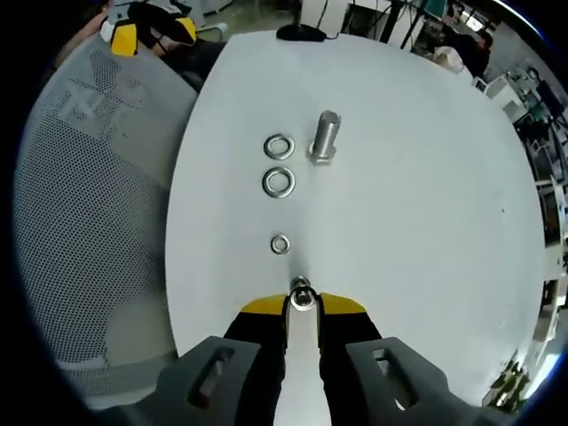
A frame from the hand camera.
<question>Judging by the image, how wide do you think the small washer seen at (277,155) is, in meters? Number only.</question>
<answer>0.035</answer>
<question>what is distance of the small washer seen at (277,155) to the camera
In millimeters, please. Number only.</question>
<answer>208</answer>
